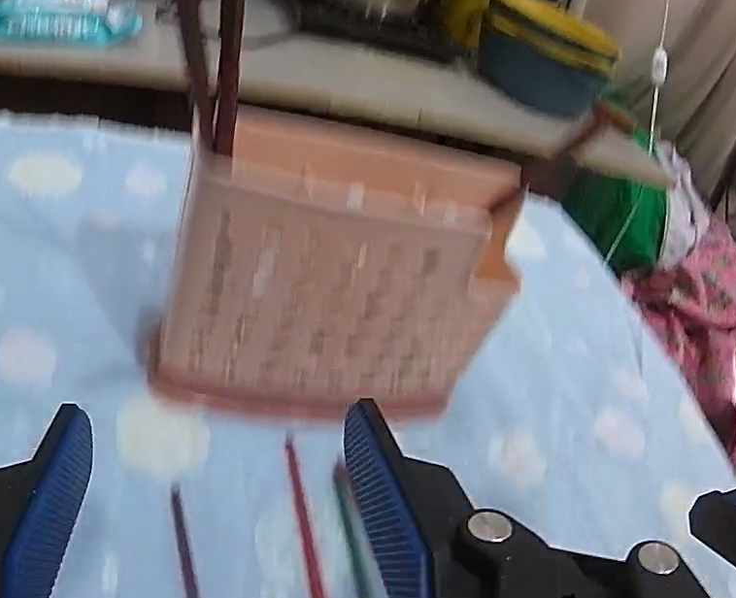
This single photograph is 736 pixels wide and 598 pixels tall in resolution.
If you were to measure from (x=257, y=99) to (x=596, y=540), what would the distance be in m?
0.558

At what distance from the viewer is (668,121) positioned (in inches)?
52.31

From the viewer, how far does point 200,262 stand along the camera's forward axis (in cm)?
25.6

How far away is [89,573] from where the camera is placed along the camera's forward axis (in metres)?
0.224

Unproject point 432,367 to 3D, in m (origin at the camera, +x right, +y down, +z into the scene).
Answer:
(0.038, 0.039, 0.339)

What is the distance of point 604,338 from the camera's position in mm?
510

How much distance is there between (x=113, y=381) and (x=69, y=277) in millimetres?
88

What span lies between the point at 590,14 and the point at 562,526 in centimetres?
114.5

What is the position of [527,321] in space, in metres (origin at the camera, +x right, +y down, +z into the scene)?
(0.134, 0.020, 0.486)

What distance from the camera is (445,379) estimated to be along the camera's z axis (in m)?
0.352

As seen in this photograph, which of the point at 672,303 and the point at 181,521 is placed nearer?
the point at 181,521

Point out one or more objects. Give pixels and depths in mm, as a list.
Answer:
- wipes pack [59,16]: 566 mm
- utensil holder [326,287]: 275 mm

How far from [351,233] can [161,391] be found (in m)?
0.139

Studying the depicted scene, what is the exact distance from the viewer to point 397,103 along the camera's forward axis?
709 millimetres

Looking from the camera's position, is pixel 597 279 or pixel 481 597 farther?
pixel 597 279

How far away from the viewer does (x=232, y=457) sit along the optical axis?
29.8 cm

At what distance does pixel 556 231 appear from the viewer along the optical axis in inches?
25.25

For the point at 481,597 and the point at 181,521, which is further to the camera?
the point at 181,521
